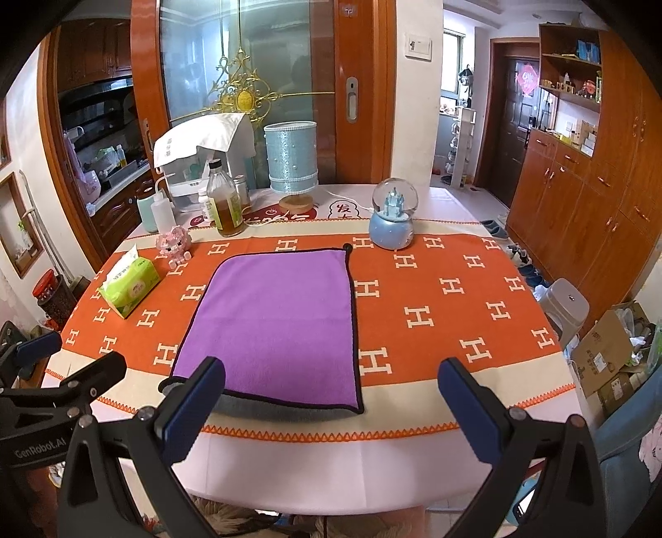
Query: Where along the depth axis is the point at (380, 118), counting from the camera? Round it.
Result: 69 centimetres
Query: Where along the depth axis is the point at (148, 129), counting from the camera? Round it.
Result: 64 centimetres
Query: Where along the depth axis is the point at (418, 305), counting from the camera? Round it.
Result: 43 centimetres
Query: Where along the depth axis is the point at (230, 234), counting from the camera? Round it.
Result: 60 centimetres
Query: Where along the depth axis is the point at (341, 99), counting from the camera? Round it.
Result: 66 centimetres
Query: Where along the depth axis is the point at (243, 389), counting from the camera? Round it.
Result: 32 centimetres
